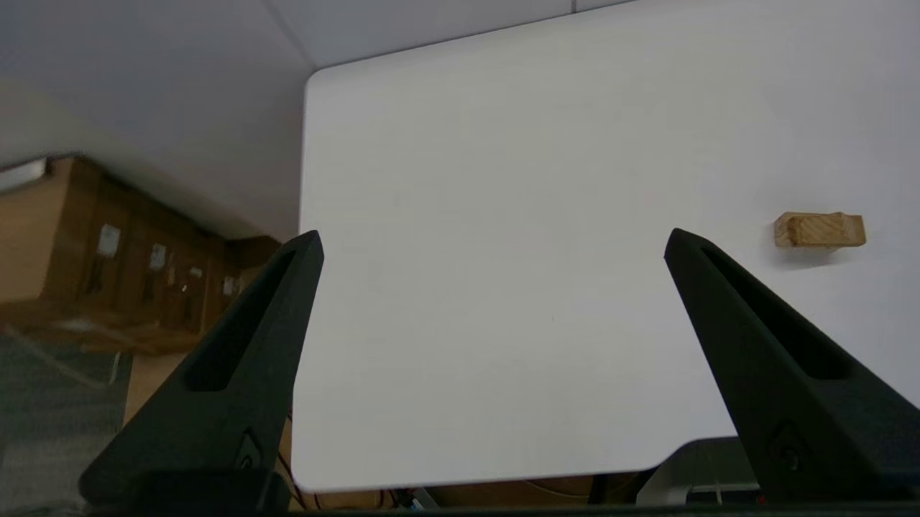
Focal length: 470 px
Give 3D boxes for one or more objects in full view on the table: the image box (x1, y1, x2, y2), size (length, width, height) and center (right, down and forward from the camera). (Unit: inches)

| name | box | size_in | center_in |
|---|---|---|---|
| wooden block | [774, 212, 867, 248] | [2.8, 1.4, 1.8] | [14.7, -0.9, 18.8] |

